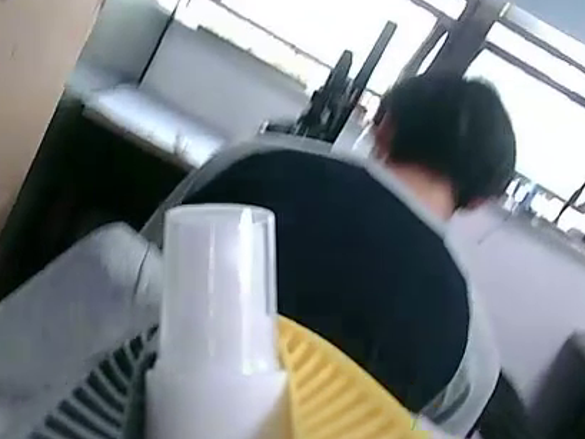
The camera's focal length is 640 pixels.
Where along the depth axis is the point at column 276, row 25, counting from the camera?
About 203 cm.

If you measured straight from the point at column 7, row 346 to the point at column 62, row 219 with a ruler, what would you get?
About 136 cm.

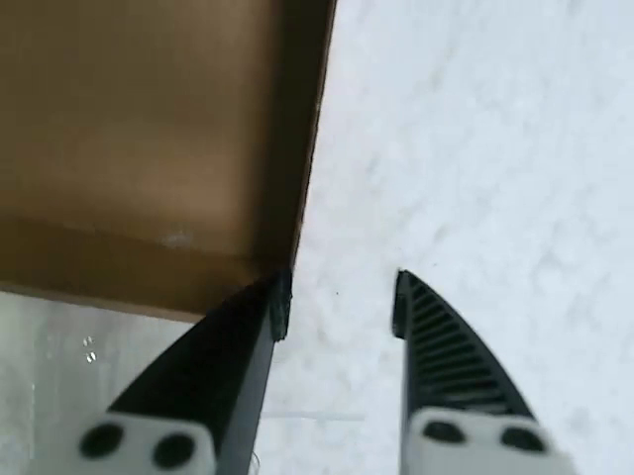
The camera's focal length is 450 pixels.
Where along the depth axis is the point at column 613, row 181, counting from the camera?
About 18 cm.

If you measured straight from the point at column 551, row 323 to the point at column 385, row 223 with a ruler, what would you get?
About 9 cm.

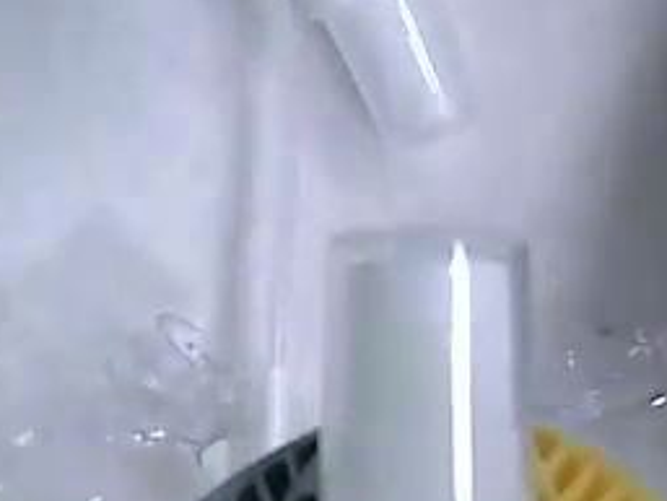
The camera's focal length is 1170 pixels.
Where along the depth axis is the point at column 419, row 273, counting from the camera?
About 12 cm.

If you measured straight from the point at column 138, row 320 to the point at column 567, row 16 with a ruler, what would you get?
About 9 cm.

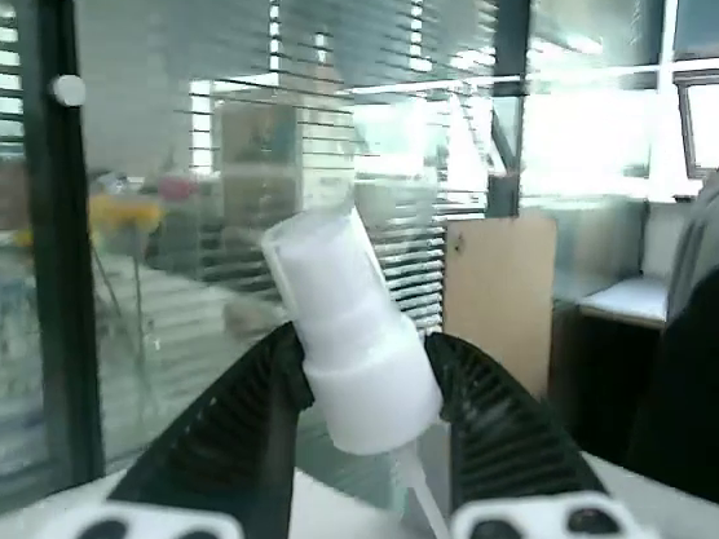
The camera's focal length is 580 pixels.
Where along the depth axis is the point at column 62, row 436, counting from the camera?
About 76 cm.

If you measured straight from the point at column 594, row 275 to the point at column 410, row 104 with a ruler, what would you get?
About 105 cm.

